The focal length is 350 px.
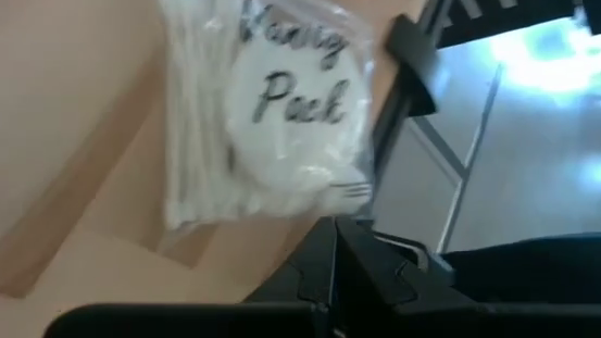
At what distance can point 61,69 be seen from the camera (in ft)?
0.345

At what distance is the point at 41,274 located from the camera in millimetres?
103

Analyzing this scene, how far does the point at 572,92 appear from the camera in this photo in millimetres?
2686

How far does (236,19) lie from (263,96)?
1.13 inches

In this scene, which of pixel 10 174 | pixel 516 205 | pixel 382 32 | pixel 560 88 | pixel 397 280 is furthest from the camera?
pixel 560 88

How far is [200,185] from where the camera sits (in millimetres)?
121

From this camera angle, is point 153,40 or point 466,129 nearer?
point 153,40

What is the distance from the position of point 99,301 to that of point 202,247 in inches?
1.43

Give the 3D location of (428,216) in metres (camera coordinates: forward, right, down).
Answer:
(1.593, 0.586, 0.219)

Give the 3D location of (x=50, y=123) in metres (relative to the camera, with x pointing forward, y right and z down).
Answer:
(0.104, -0.073, -0.013)

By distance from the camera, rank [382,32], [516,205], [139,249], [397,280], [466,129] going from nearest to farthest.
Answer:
1. [397,280]
2. [139,249]
3. [382,32]
4. [466,129]
5. [516,205]

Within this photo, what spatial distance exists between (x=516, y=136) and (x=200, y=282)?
244.0 centimetres

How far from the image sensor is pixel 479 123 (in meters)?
1.873

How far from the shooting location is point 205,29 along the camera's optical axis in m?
0.121

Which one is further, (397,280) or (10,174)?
(10,174)

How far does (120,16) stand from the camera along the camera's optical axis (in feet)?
0.376

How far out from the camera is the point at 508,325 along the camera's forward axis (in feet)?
0.111

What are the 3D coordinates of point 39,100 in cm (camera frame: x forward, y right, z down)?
(10.2, -7.5, -2.0)

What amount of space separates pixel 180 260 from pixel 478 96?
205.5 centimetres

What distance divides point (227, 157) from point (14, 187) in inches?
2.37

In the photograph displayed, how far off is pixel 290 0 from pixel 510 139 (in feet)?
7.620

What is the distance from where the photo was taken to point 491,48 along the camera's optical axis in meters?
1.960

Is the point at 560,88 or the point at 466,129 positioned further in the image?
the point at 560,88
